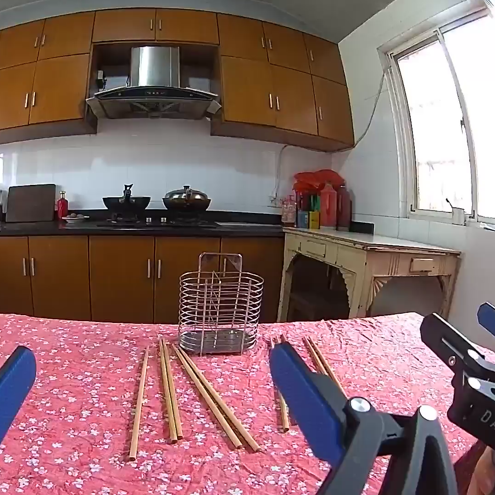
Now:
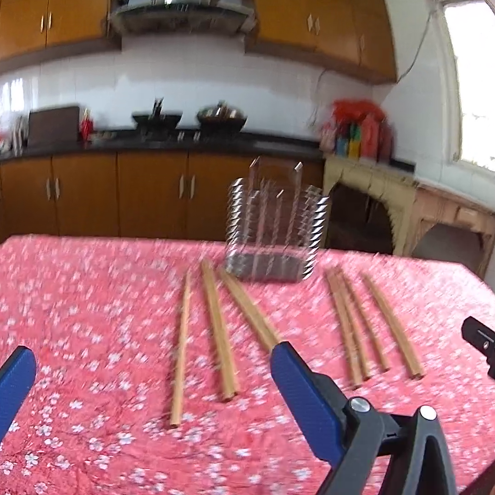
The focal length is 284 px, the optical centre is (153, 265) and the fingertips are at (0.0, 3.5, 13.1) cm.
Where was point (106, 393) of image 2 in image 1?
[80, 437]
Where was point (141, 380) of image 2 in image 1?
[107, 429]
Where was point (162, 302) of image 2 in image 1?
[125, 373]
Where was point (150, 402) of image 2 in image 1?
[113, 443]
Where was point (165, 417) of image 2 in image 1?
[125, 454]
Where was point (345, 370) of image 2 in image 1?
[275, 419]
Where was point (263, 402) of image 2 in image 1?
[202, 443]
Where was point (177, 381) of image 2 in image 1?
[135, 429]
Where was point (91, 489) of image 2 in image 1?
out of view
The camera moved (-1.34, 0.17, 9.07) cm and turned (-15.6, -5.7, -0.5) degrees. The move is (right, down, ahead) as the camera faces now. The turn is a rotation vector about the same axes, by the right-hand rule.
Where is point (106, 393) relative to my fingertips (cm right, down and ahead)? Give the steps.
Same point in image 1: (80, 437)
Lens distortion: too large to triangulate
Depth ≈ 22.7 cm
Right of the camera ≈ -4.2 cm
Down from the camera ≈ 11.1 cm
From the fingertips = (right, down, depth) - fingertips = (-4.2, 11.1, 22.7) - (0.0, 3.5, 13.1) = (-4.2, 7.6, 9.6) cm
Between the fingers? no
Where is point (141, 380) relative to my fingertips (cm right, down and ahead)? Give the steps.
Same point in image 1: (107, 429)
Lens distortion: too large to triangulate
Depth ≈ 24.1 cm
Right of the camera ≈ -1.1 cm
Down from the camera ≈ 10.3 cm
From the fingertips = (right, down, depth) - fingertips = (-1.1, 10.3, 24.1) - (0.0, 3.5, 13.1) = (-1.1, 6.8, 11.0) cm
Between the fingers? no
